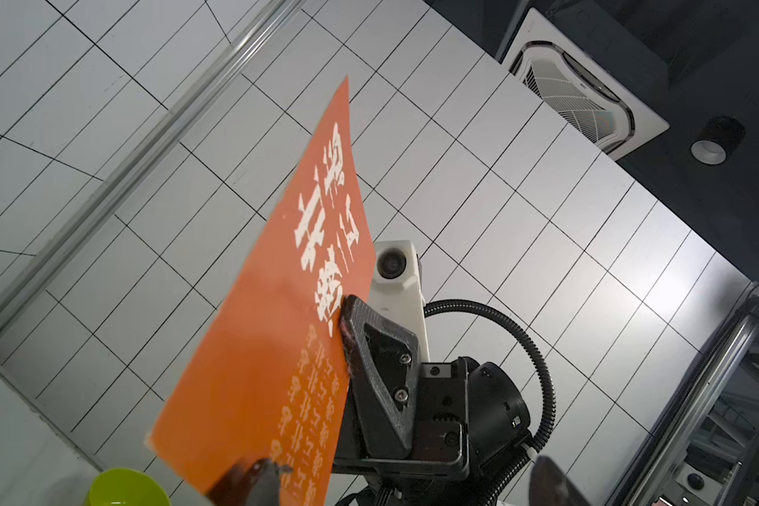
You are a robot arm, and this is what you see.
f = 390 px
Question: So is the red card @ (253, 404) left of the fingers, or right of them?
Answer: Left.

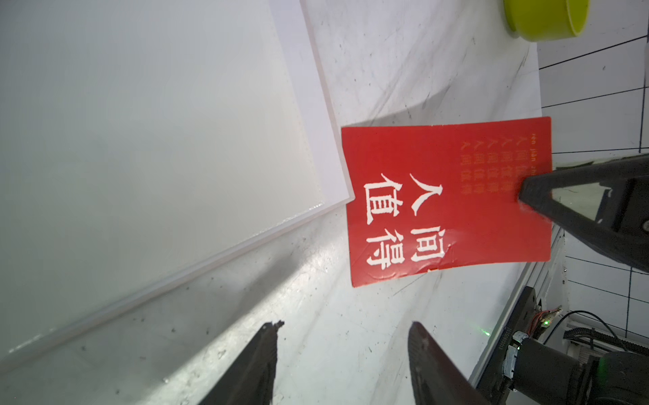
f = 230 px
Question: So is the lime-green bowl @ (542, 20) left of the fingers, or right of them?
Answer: Right.

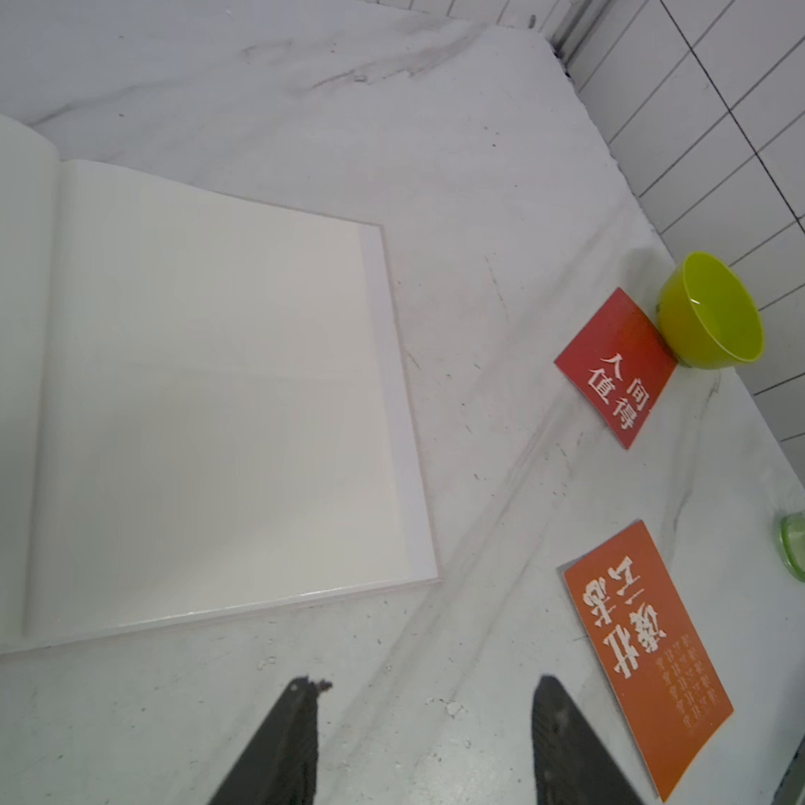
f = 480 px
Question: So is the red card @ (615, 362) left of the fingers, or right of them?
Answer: Right.

